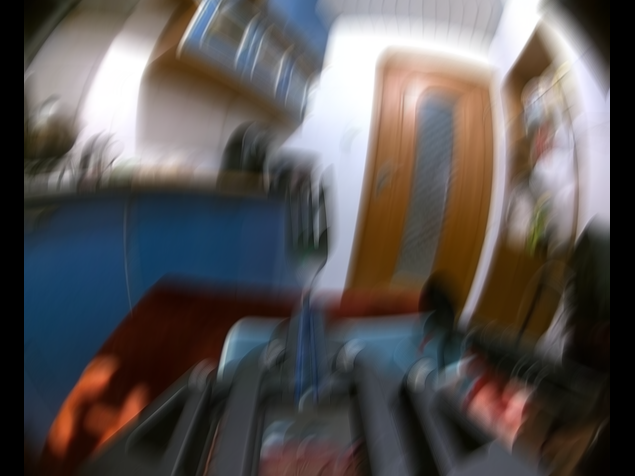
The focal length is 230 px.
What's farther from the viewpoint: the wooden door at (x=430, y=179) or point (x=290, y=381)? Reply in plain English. That would be the wooden door at (x=430, y=179).
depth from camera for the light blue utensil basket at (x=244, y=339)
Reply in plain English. The light blue utensil basket at (x=244, y=339) sits about 13.2 centimetres away.
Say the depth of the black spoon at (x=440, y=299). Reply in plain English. Estimated at 14.7 centimetres.
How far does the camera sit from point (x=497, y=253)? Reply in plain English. About 98.7 centimetres.
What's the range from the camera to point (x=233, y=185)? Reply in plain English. Approximately 69.2 centimetres.
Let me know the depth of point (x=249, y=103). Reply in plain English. The camera is 113.8 centimetres from point (x=249, y=103).
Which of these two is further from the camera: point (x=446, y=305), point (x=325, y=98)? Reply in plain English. It's point (x=325, y=98).
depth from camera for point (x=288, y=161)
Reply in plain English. I'd estimate 127.4 centimetres.
